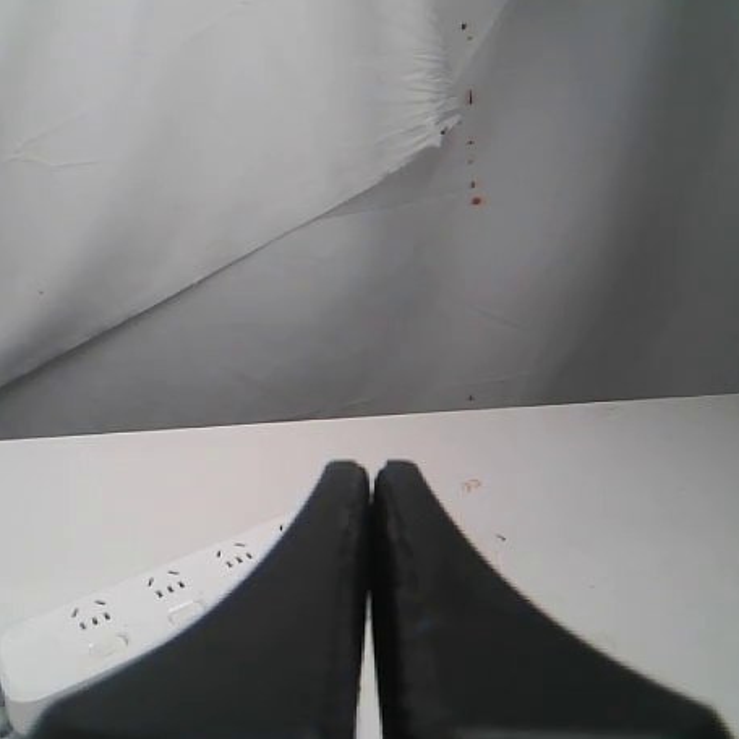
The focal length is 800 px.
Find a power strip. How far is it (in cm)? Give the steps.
Pixel: (133, 621)
Edges: (3, 691), (251, 528)
Span in the image = sqrt((251 - 3)^2 + (691 - 528)^2) = 297 px
True span ≈ 16.2 cm
Distance = focal length * true span / span in the image = 800 * 16.2 / 297 = 43.6 cm
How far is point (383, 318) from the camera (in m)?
0.969
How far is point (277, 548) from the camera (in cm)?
8.9
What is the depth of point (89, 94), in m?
0.865
